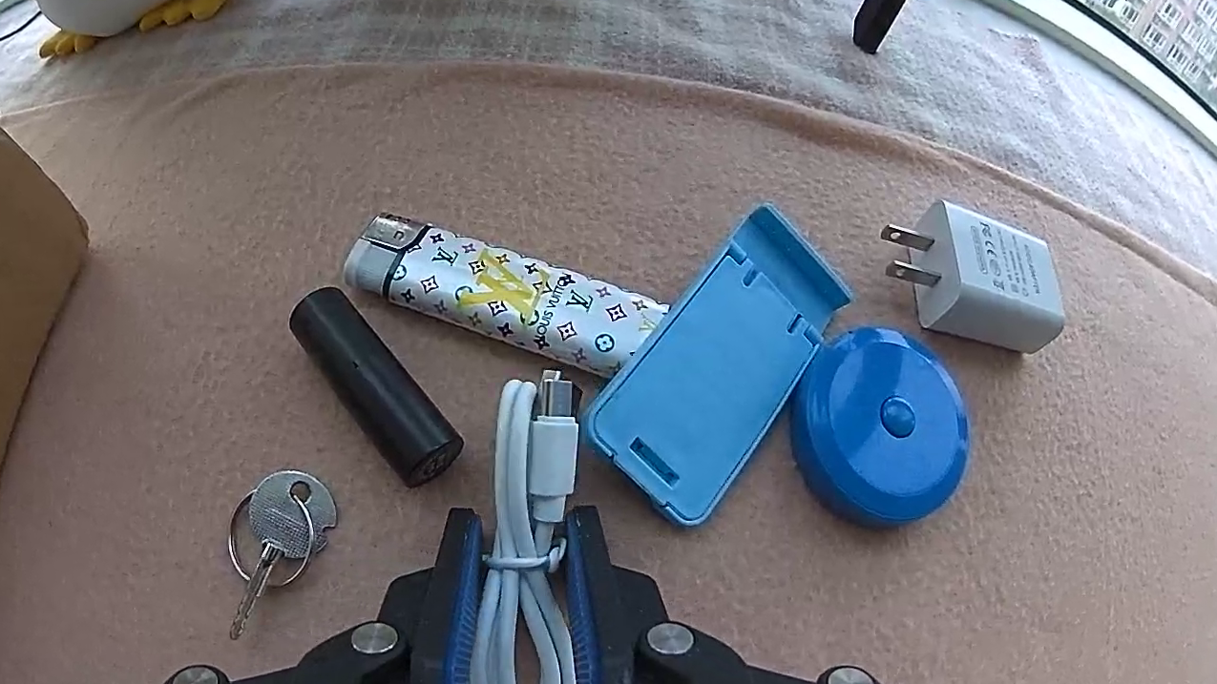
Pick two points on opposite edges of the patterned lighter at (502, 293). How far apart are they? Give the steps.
Actual size: about 2.2 cm
Opposite edges: (488, 336), (517, 253)
Size in the image = sqrt((517 - 488)^2 + (336 - 253)^2) = 88 px
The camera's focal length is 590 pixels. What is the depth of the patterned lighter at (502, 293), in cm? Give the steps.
Distance from the camera = focal length * actual size / size in the image = 590 * 2.2 / 88 = 14.8 cm
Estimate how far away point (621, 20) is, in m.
0.20
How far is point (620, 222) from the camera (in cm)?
15.9
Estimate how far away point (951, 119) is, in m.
0.18
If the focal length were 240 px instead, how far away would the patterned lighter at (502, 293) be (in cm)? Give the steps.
Distance from the camera = focal length * actual size / size in the image = 240 * 2.2 / 88 = 6.0 cm
